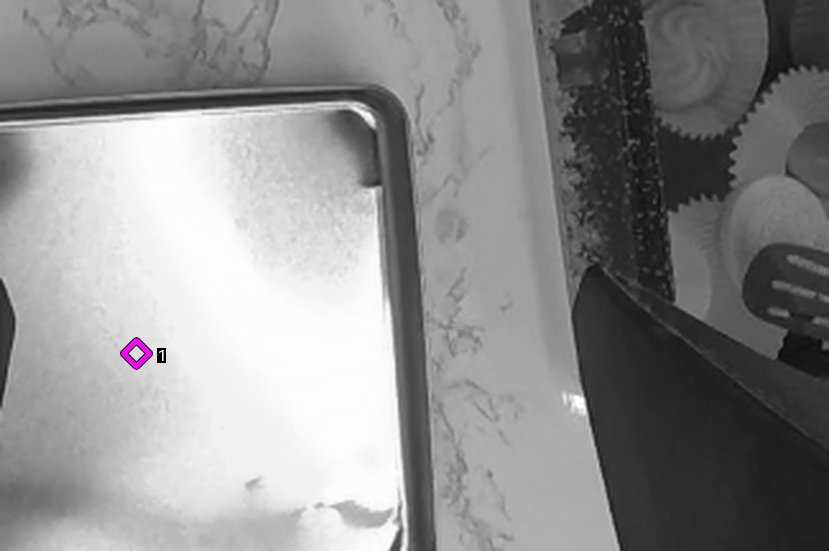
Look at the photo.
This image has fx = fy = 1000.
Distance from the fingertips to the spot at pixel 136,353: 173mm.
